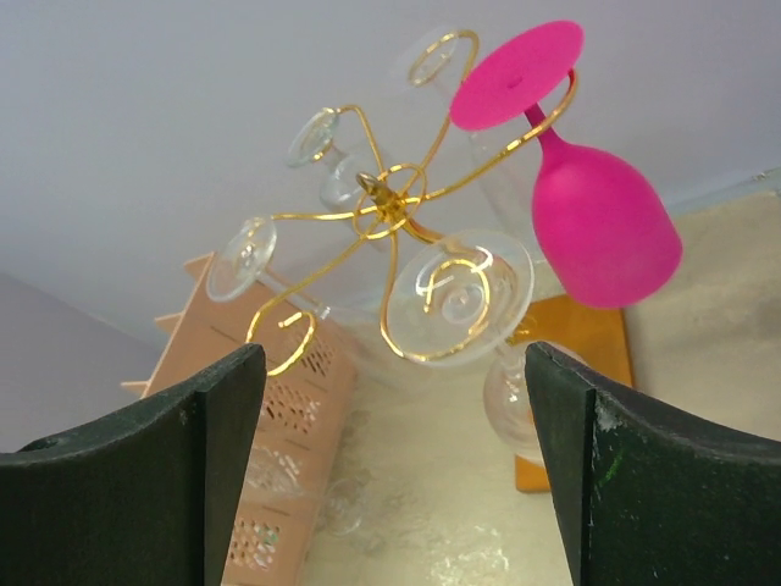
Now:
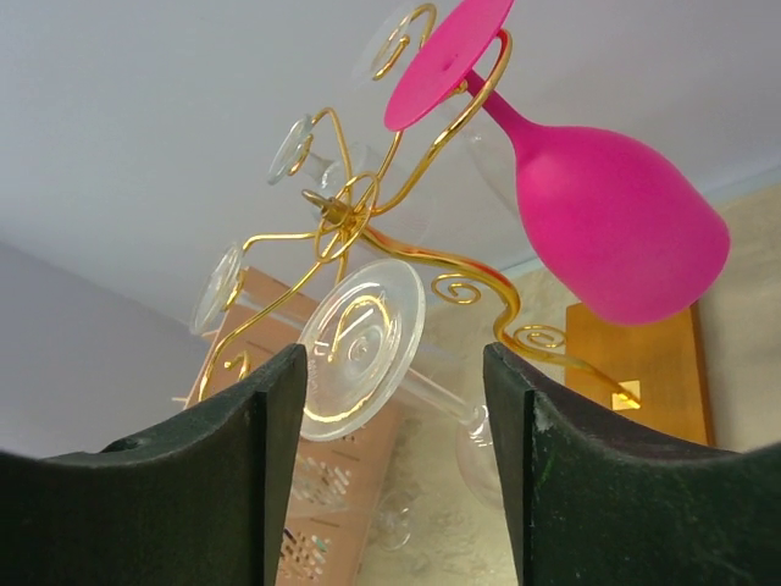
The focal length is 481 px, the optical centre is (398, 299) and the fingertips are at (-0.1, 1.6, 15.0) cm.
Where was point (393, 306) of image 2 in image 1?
[501, 267]
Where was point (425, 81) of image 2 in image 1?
[489, 94]
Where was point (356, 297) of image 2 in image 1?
[448, 260]
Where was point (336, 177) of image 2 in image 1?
[350, 169]
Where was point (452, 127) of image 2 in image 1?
[525, 137]
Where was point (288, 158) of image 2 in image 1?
[312, 146]
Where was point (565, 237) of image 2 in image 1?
[572, 235]
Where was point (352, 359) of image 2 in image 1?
[448, 311]
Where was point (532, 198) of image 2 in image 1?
[548, 201]
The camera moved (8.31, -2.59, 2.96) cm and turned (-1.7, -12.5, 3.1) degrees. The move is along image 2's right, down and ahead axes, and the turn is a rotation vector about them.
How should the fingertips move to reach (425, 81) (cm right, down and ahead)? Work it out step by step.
Match in image 1: (489, 94)
Lens distortion: small
Without the rotation = (489, 94) rotated by (1.7, 12.5, -3.1) degrees = (593, 54)
Parallax in x = 593 - 425 = 168 px
Pixels from centre = 593 - 398 = 195 px
Depth = (focal length * move right - pixels from centre * move ahead) / parallax = (481 * 8.31 - 195 * 2.96) / 168 = (3997.11 - 577.2) / 168 = 3419.91 / 168 = 20.4 cm
Right of the camera = (x - centre x) * depth / focal length = (425 - 398) * 20.4 / 481 = 1.1 cm
Down from the camera = (y - centre y) * depth / focal length = (81 - 299) * 20.4 / 481 = -9.2 cm
Offset = (right, down, depth) - fingertips = (1.1, -9.2, 20.4) - (-0.1, 1.6, 15.0) = (1.2, -10.8, 5.4) cm
Between the fingers? no
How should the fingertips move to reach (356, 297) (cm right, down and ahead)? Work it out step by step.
Match in image 1: (448, 260)
Lens distortion: small
Without the rotation = (448, 260) rotated by (1.7, 12.5, -3.1) degrees = (556, 238)
Parallax in x = 556 - 356 = 200 px
Pixels from centre = 556 - 398 = 158 px
Depth = (focal length * move right - pixels from centre * move ahead) / parallax = (481 * 8.31 - 158 * 2.96) / 200 = (3997.11 - 467.68) / 200 = 3529.43 / 200 = 17.6 cm
Right of the camera = (x - centre x) * depth / focal length = (356 - 398) * 17.6 / 481 = -1.5 cm
Down from the camera = (y - centre y) * depth / focal length = (297 - 299) * 17.6 / 481 = -0.1 cm
Offset = (right, down, depth) - fingertips = (-1.5, -0.1, 17.6) - (-0.1, 1.6, 15.0) = (-1.4, -1.7, 2.6) cm
Between the fingers? no
